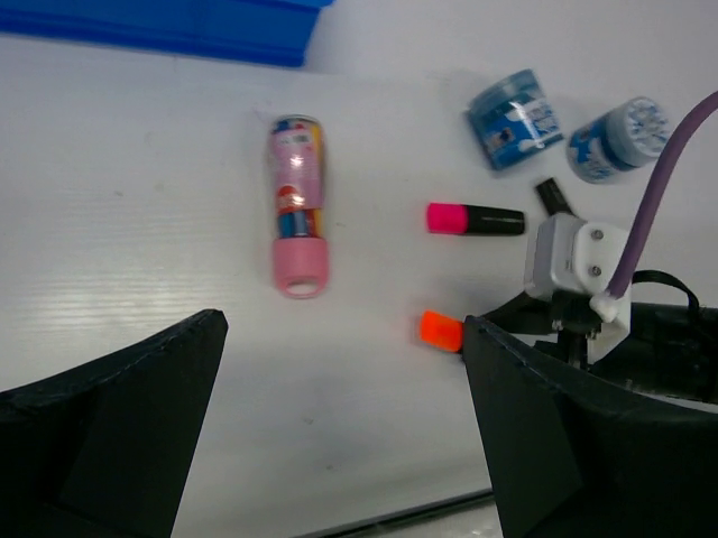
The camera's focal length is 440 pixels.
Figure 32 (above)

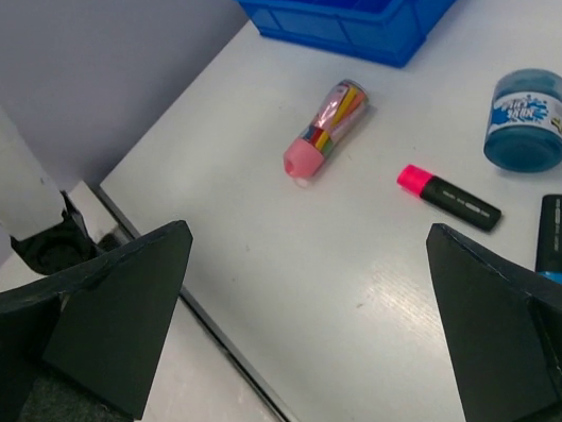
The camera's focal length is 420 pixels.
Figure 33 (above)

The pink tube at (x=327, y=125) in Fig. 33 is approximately 39mm in width.
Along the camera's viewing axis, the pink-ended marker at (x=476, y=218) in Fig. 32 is 400mm out.
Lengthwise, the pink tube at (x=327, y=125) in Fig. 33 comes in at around 132mm.
